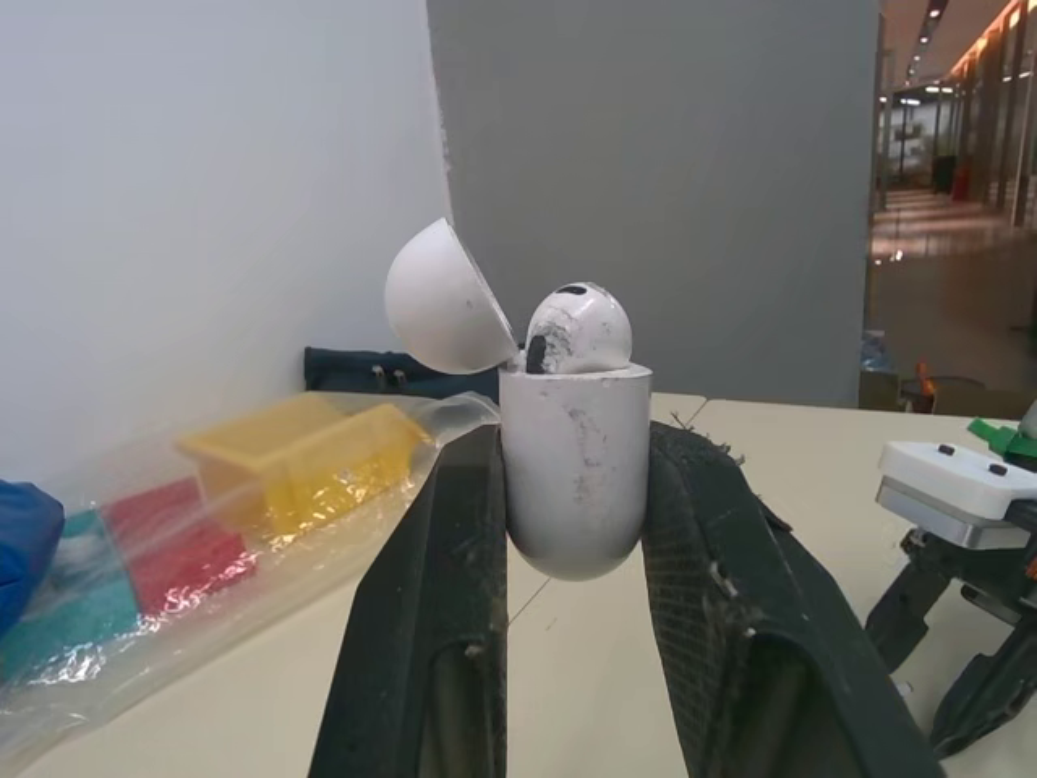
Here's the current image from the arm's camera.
Q1. What depth would a depth sensor at the camera report for the seated earbud? Report lengths in millimetres. Reply in plain English.
A1. The seated earbud lies at roughly 82 millimeters from the camera.

Q2. How much is the width of the seated earbud? Report lengths in millimetres. Reply in plain English.
A2. Edge to edge, the seated earbud spans 14 millimeters.

